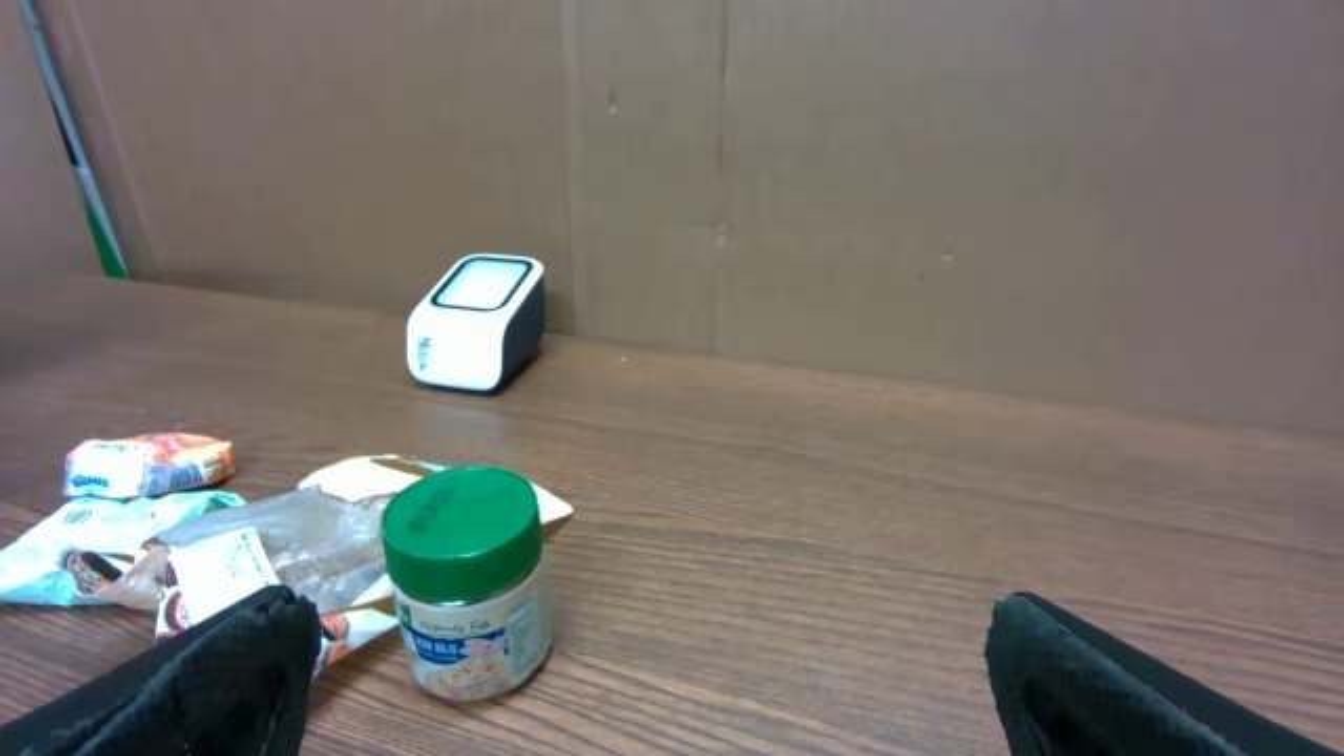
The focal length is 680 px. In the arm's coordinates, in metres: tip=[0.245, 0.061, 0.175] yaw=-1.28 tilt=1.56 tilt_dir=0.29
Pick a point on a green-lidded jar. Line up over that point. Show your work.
Green-lidded jar: pixel (458, 521)
Spot straight below the gripper: below the picture
Offset right in the picture ≈ -0.087 m
Offset up in the picture ≈ 0.159 m
Picture right, in the arm's axes = (cos(yaw), sin(yaw)) = (cos(-1.28), sin(-1.28)) = (0.287, -0.958)
Picture up, in the arm's axes = (-sin(yaw), cos(yaw)) = (0.958, 0.287)
Move = offset right × picture right + offset up × picture up = -0.087 × (0.287, -0.958) + 0.159 × (0.958, 0.287) = (0.127, 0.129) m
New position = tip + move = (0.245, 0.061) + (0.127, 0.129) = (0.372, 0.190) m
Distance to move = √(0.127² + 0.129²) = 0.181 m
Lined up already (within 0.02 m)? 0.181 ≥ 0.02, so no
